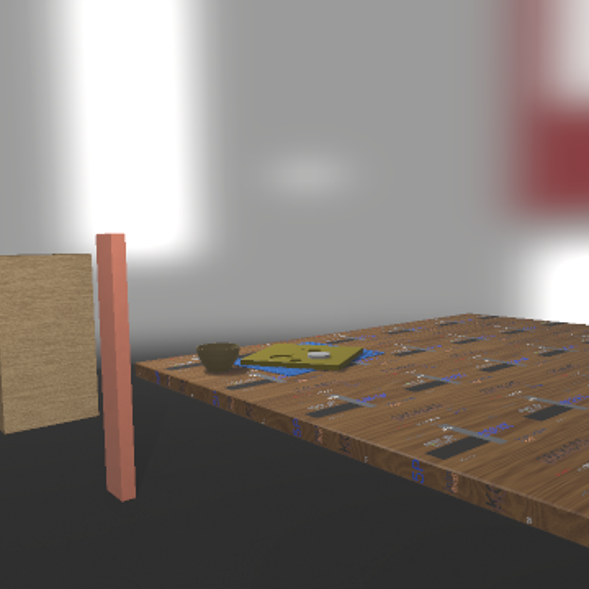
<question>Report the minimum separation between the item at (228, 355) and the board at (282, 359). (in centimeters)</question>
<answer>1.6</answer>
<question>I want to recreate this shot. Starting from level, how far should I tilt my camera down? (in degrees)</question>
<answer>5</answer>
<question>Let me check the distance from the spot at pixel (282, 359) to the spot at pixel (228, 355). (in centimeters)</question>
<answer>12.6</answer>
